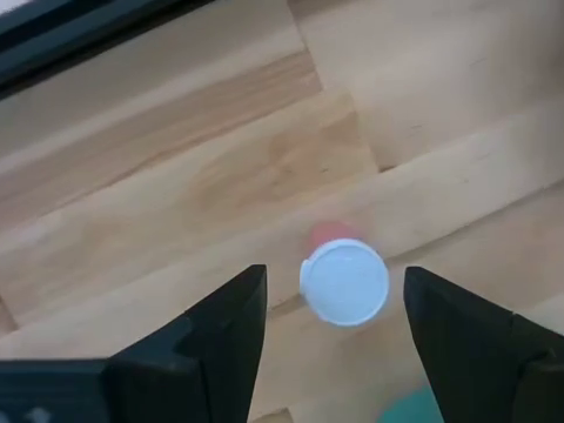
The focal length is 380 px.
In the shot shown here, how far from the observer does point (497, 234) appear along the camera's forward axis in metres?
0.170

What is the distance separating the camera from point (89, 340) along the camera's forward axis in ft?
0.611

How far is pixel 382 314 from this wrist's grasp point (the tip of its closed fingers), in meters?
0.080

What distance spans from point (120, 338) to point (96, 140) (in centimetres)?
9.4

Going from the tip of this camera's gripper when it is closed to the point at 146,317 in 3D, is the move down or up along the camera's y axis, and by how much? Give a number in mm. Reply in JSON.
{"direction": "down", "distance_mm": 30}

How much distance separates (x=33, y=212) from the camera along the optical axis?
0.180 meters

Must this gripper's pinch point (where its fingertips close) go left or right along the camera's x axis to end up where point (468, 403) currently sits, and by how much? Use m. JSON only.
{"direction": "right", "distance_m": 0.020}

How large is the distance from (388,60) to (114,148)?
0.418 ft

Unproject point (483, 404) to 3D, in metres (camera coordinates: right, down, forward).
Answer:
(0.037, 0.035, 0.066)

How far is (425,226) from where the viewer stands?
17.1cm

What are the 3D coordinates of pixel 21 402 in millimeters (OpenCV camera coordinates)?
(-25, 18, 37)

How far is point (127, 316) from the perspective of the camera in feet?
0.603

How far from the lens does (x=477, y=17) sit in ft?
0.522

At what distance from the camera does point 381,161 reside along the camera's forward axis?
169mm

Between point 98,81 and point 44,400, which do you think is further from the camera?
point 98,81

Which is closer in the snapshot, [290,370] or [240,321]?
[240,321]

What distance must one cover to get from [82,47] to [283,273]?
13.0cm

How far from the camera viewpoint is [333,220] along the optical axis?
0.173 m

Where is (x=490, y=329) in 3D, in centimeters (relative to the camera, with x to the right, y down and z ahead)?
(3.7, 2.1, 6.5)

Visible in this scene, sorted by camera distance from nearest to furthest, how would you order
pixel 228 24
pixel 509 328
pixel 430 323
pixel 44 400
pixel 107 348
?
pixel 44 400 → pixel 509 328 → pixel 430 323 → pixel 228 24 → pixel 107 348

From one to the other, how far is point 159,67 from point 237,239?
0.083m

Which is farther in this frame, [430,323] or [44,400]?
[430,323]

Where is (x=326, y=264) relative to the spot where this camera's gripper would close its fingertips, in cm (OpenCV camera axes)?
(-0.3, -0.4, 0.3)

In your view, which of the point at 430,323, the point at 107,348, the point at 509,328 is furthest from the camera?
the point at 107,348

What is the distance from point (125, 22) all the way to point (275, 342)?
15.4cm

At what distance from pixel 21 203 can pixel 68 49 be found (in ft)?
0.241

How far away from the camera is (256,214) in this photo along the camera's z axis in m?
0.175
